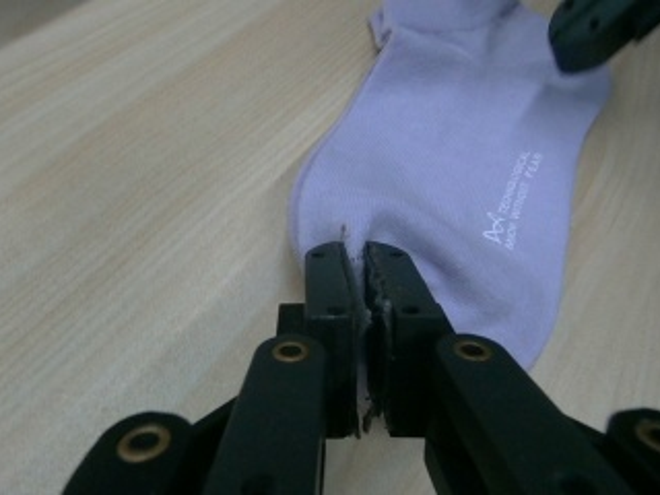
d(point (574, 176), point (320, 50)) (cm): 10.6
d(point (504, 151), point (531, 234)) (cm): 3.8
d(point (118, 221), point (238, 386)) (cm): 5.9
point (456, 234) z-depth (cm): 12.6
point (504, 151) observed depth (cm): 16.1
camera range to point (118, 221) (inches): 5.0
